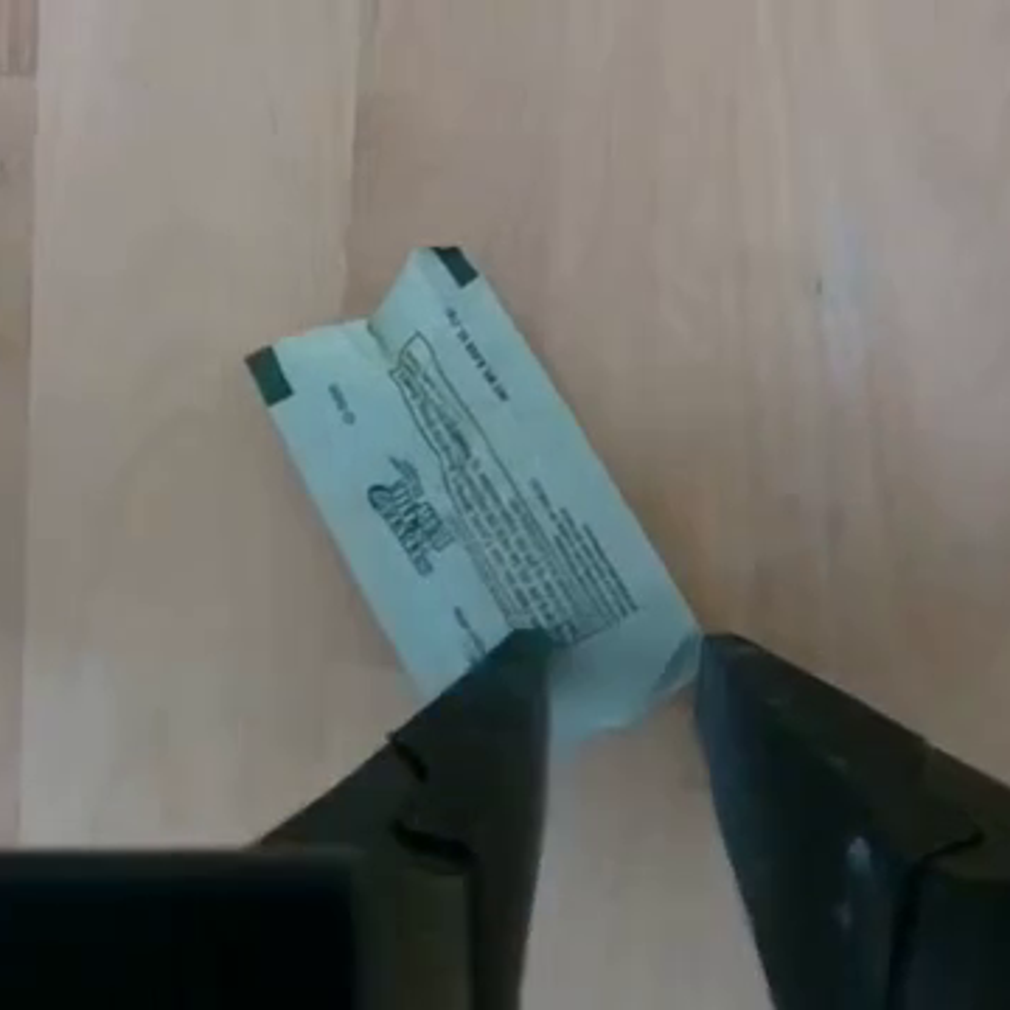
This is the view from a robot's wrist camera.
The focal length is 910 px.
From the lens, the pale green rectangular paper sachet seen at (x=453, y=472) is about 0.093 meters away.
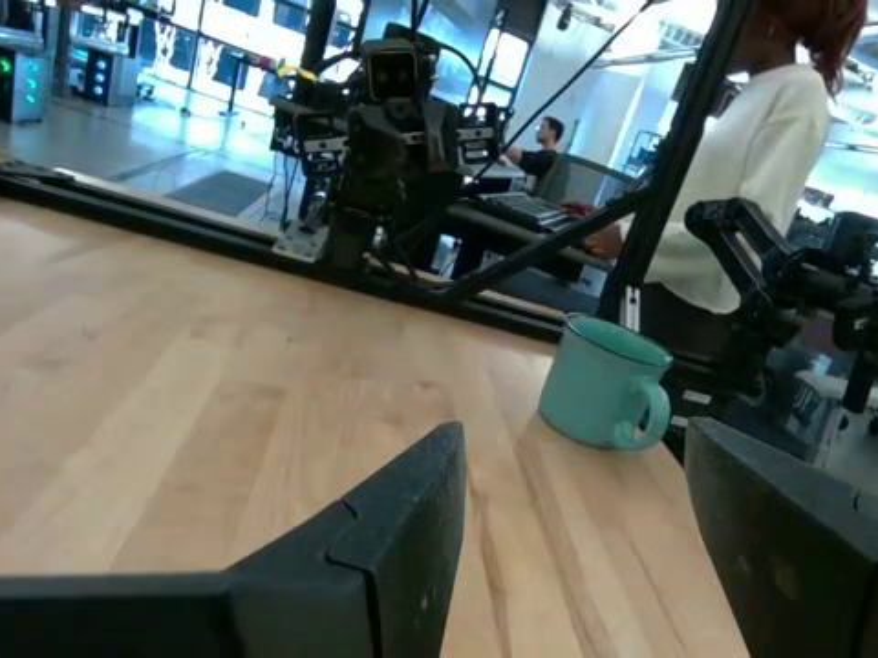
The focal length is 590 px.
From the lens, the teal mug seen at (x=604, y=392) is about 0.524 meters away.
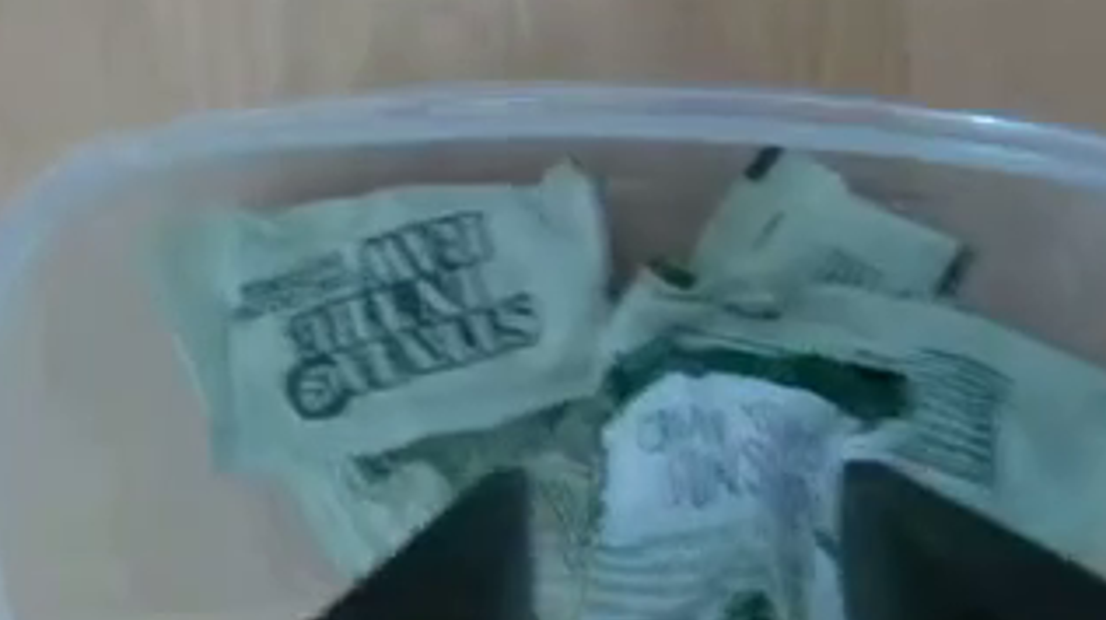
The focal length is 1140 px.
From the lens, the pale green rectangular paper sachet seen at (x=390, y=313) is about 0.129 meters away.
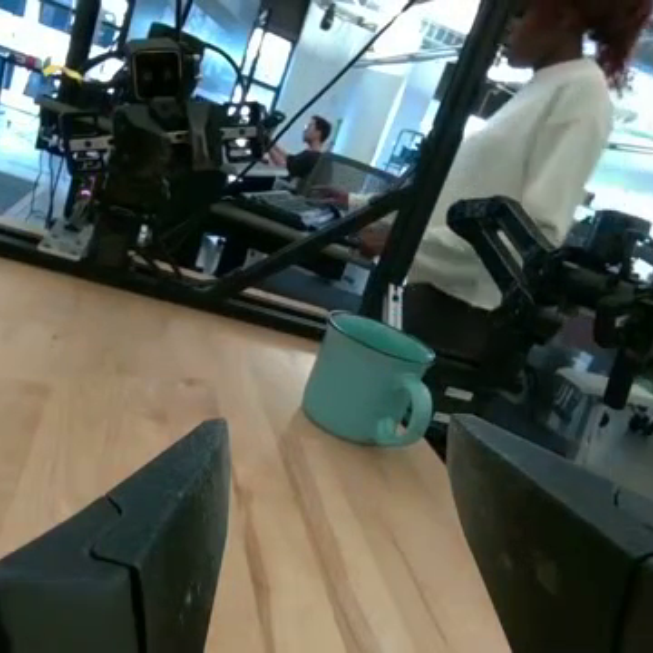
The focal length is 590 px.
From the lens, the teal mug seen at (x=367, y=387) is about 0.523 meters away.
